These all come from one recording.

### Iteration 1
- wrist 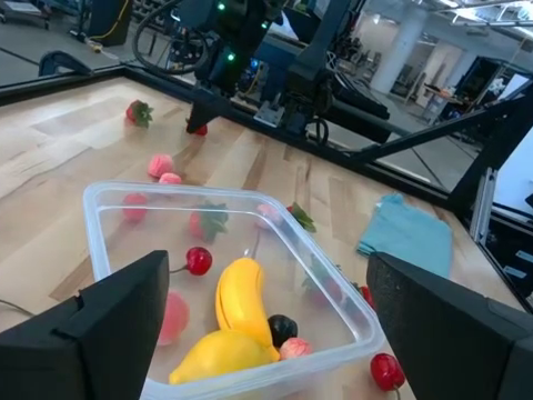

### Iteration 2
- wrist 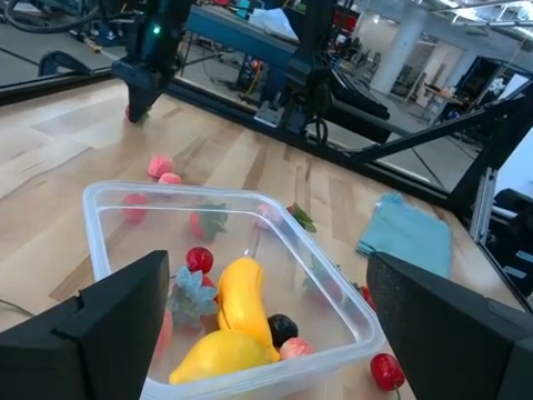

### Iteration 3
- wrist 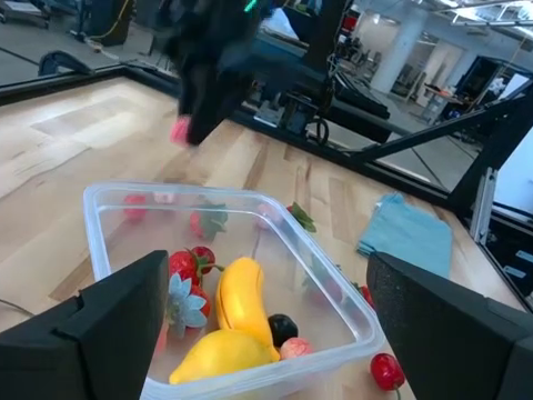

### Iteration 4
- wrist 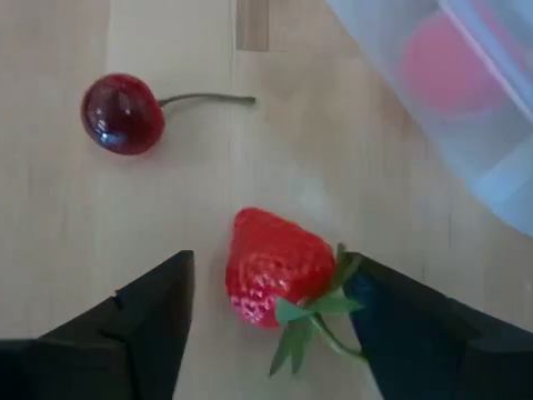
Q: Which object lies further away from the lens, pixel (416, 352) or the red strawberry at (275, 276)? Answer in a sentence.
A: Between the red strawberry at (275, 276) and pixel (416, 352), the one that lies farther from the camera is the red strawberry at (275, 276).
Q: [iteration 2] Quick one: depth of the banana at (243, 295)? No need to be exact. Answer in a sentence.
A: The z-distance from the camera to the banana at (243, 295) is 0.26 m.
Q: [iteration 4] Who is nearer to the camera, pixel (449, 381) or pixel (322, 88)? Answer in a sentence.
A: Comparing how far pixel (449, 381) and pixel (322, 88) are from the camera, the nearer is pixel (449, 381).
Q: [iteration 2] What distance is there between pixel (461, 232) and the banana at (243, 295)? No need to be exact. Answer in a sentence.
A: The distance from pixel (461, 232) to the banana at (243, 295) is 0.53 m.
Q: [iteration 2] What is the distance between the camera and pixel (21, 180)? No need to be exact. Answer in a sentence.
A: From the look of it, pixel (21, 180) is 0.34 m from the camera.
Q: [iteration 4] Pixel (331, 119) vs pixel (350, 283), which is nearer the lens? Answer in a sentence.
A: Between pixel (331, 119) and pixel (350, 283), the one that comes first in depth is pixel (350, 283).
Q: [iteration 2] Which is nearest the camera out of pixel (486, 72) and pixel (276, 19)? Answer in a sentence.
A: Weighing pixel (486, 72) against pixel (276, 19) for camera distance, the nearer is pixel (276, 19).
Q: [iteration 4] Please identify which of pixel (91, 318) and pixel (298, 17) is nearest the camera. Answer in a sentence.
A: Of pixel (91, 318) and pixel (298, 17), the lower depth value goes to pixel (91, 318).
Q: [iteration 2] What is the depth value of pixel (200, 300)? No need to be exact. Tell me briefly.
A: The depth of pixel (200, 300) is 0.26 m.
